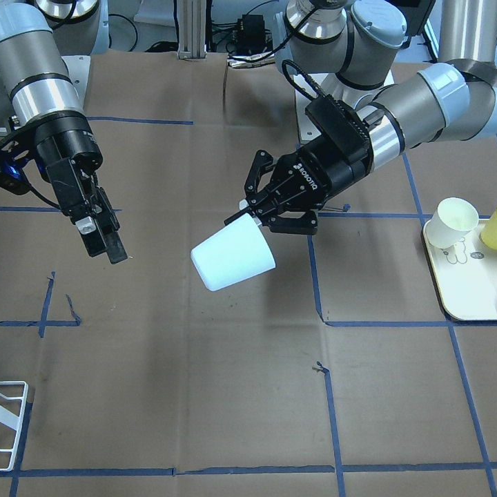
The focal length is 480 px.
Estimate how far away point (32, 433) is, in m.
0.748
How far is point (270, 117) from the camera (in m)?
1.101
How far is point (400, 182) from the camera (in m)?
1.038
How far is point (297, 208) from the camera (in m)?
0.586
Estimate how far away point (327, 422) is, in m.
0.781
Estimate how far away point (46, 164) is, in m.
0.548
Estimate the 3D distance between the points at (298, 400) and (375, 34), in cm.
69.5
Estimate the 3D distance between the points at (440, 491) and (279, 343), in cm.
33.1
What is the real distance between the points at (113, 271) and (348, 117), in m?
0.544
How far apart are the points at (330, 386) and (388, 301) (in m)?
0.204
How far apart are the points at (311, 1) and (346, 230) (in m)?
0.426
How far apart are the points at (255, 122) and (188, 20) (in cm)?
28.3
